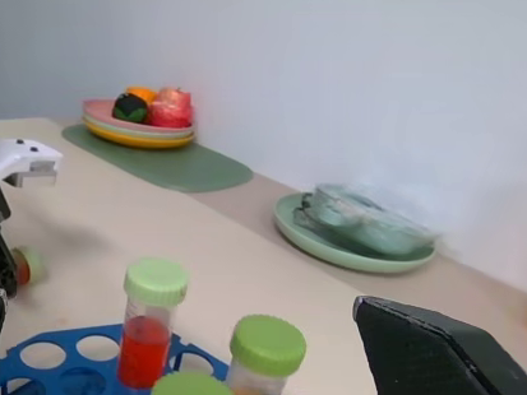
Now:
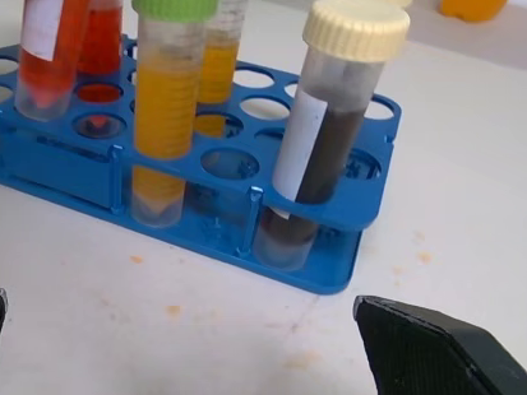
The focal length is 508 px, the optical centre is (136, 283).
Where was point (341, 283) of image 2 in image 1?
out of view
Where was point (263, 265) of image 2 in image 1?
out of view
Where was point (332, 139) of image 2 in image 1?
out of view
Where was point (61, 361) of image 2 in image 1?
out of view
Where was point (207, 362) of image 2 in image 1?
out of view
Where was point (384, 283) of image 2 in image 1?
out of view
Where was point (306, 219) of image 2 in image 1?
out of view
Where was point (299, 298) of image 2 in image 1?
out of view
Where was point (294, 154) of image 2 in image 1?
out of view
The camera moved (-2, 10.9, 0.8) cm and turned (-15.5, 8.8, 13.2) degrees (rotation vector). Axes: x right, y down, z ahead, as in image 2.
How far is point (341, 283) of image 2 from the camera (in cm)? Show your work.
In image 1: out of view, so can't triangulate
Depth by eye ~ 24.8 cm
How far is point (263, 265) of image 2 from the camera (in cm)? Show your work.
In image 1: out of view, so can't triangulate
Depth by eye ~ 25.0 cm
